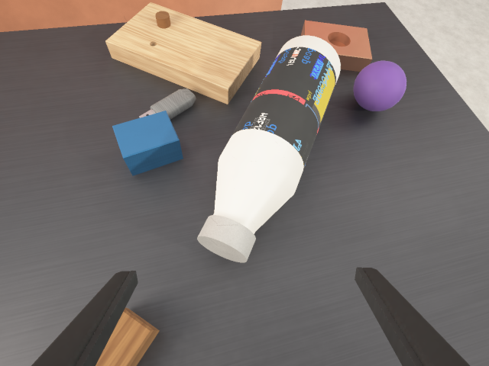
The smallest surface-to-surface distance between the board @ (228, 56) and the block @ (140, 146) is 0.05 m.
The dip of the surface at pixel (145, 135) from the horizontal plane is 0°.
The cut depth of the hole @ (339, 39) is 0.01 m.
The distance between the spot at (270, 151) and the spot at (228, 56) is 0.13 m.
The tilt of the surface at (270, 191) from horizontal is 44°.
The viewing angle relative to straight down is 29°.
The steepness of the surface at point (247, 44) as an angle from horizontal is 0°.
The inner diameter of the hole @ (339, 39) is 0.02 m.
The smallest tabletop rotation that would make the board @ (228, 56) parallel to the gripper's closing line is 26°.
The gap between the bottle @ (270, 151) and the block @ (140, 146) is 0.03 m.
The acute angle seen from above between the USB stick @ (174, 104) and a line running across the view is 44°.
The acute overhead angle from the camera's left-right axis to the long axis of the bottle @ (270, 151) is 67°.
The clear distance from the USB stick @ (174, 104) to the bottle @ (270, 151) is 0.05 m.
